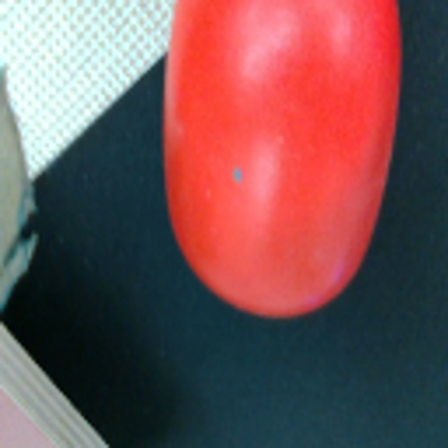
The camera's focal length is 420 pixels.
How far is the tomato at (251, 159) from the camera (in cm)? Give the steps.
Actual size ~ 4.7 cm
Edges: (166, 159), (386, 159)
Size in the image = 386 - 166 = 220 px
Depth = focal length * actual size / size in the image = 420 * 4.7 / 220 = 9.0 cm
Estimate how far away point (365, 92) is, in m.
0.082
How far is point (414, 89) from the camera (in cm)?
12.3
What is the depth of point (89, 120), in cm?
12.3
